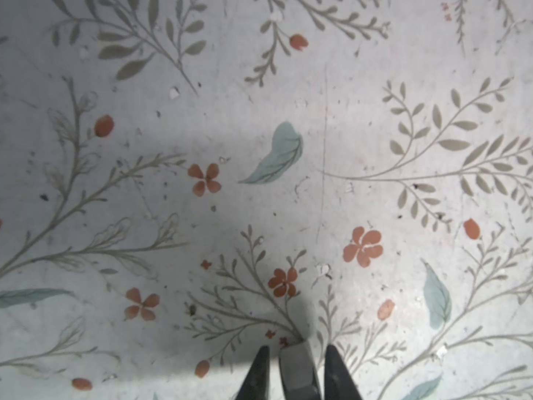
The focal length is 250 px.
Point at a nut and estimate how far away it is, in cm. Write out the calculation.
Position in the image: (300, 384)
Opposite edges: (282, 387), (317, 378)
Apparent size = sqrt((317 - 282)^2 + (387 - 378)^2) = 36 px
True size ≈ 1.2 cm
Depth = focal length * true size / apparent size = 250 * 1.2 / 36 = 8.3 cm
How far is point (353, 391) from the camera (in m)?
0.071
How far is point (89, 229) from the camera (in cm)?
9.3
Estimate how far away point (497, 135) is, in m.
0.100
